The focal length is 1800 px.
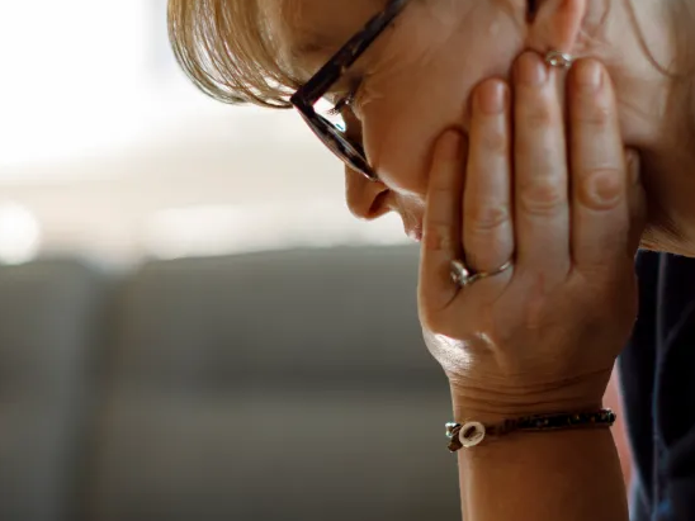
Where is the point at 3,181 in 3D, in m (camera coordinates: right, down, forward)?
(-0.65, -0.15, 3.38)

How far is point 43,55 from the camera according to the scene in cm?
342

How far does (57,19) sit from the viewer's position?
342cm

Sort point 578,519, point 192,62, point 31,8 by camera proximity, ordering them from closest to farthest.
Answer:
point 578,519 < point 192,62 < point 31,8

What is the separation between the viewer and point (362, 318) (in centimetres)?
250

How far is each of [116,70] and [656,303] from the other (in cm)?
243

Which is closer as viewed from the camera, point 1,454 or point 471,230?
point 471,230

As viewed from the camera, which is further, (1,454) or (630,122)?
(1,454)

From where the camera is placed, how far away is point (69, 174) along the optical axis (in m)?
3.36

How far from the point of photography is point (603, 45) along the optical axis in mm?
872

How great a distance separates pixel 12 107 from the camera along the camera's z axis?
3.42 m

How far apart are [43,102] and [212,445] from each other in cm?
114

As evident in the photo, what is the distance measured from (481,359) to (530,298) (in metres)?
0.05

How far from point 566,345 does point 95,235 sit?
2507 mm

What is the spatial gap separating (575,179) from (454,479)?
146 cm

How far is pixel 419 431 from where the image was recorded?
2.39m

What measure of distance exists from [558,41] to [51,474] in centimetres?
184

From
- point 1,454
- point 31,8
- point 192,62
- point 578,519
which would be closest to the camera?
point 578,519

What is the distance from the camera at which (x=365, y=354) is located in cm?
248

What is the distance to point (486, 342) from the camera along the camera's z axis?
0.92 meters

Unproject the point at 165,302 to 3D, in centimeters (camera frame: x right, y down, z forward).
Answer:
(-27, 6, 263)

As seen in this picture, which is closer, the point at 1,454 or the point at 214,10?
the point at 214,10

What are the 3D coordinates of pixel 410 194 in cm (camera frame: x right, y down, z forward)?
(3, -4, 96)
